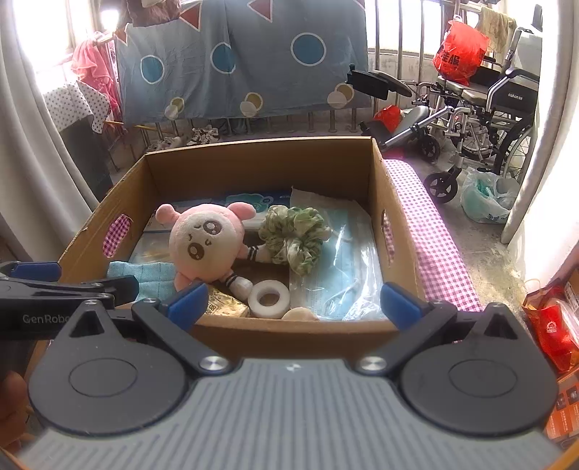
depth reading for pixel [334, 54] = 1.44m
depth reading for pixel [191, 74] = 1.57m
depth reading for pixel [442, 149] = 1.47m
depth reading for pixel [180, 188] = 0.45m
